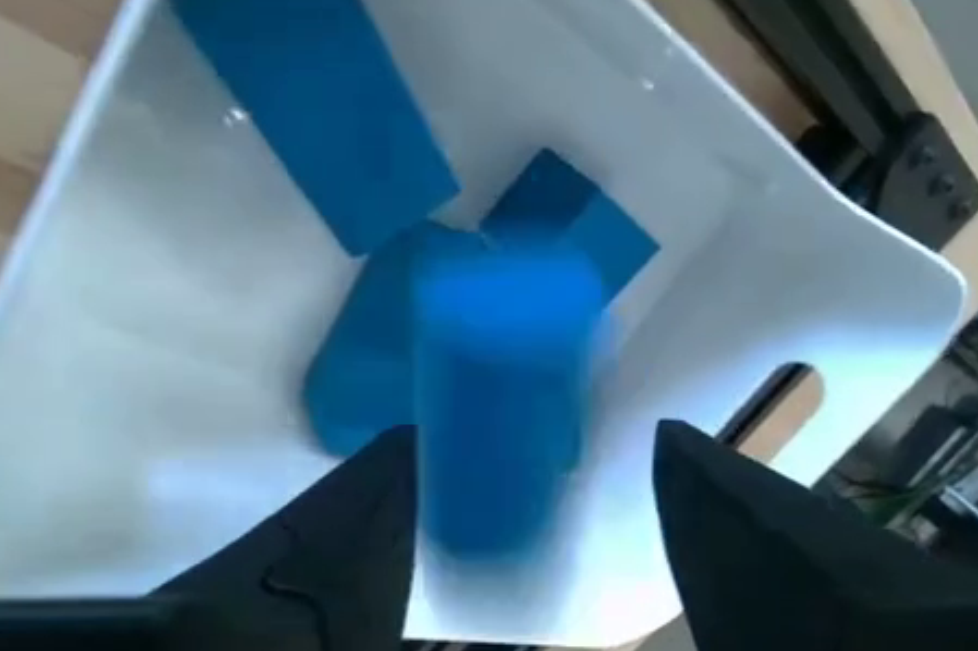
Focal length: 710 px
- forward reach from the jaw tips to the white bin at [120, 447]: 8.2 cm.
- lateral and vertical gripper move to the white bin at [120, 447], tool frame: 11.3 cm left; 4.7 cm down.
